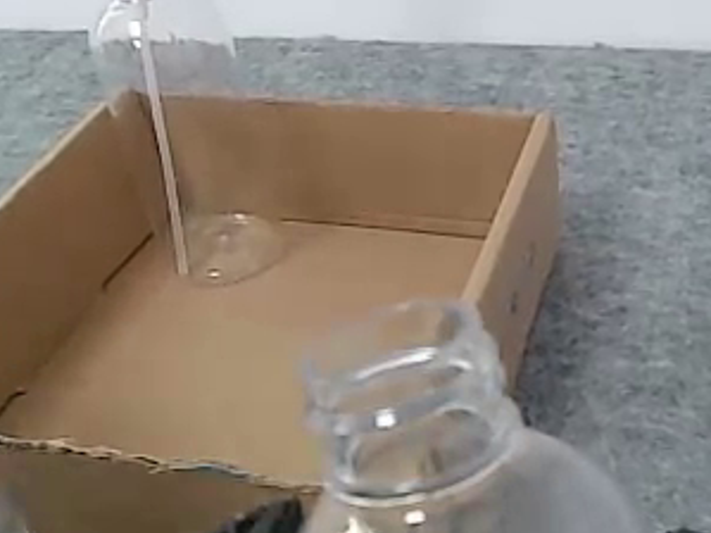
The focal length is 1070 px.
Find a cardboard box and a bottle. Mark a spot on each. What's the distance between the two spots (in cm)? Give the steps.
Cardboard box: pixel (51, 367), depth ≈ 35.7 cm
Bottle: pixel (162, 41), depth ≈ 33.2 cm
Difference in the image plane ≈ 11.1 cm
Depth difference = 35.7 - 33.2 = 2.5 cm
Distance = √(difference in the image plane² + depth difference²) = √(11.1² + 2.5²) = 11.4 cm
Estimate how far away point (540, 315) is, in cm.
34.9
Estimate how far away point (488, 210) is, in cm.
37.8
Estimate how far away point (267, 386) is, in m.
0.346
